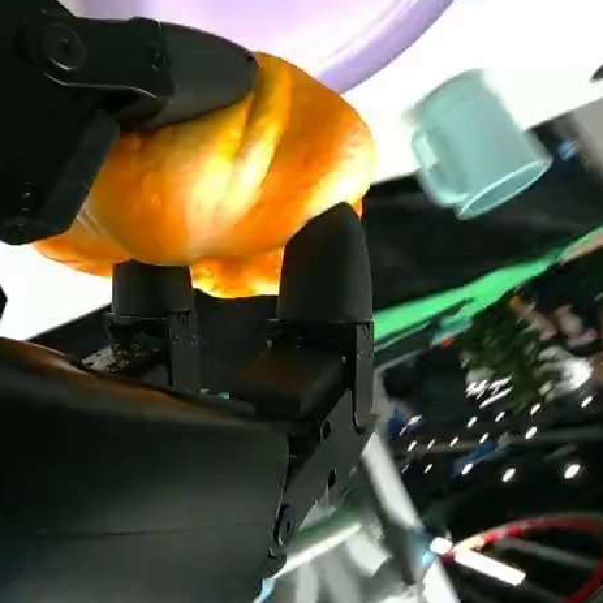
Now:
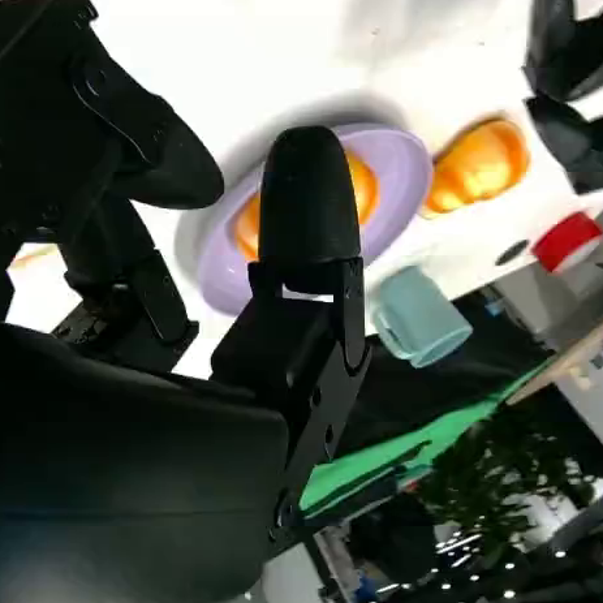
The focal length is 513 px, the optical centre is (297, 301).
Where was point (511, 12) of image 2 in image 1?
out of view
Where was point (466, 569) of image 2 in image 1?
[494, 410]
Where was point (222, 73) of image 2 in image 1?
out of view
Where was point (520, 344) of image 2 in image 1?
[594, 193]
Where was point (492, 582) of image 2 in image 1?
[517, 422]
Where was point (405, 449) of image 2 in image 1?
[446, 306]
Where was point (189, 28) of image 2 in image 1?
out of view
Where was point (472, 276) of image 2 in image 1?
[554, 97]
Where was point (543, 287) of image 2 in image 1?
out of view
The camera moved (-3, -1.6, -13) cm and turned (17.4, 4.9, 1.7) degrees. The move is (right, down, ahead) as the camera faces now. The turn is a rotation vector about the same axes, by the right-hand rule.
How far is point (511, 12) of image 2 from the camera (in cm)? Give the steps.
In image 1: out of view, so can't triangulate
Depth ≈ 31.8 cm
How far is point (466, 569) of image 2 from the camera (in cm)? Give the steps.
In image 1: (494, 410)
Lens distortion: small
Without the rotation = (494, 410) rotated by (-17.4, -4.9, -1.7) degrees = (471, 577)
Parallax in y = 577 - 569 = 8 px, too small to triangulate
Depth ≈ 380.4 cm
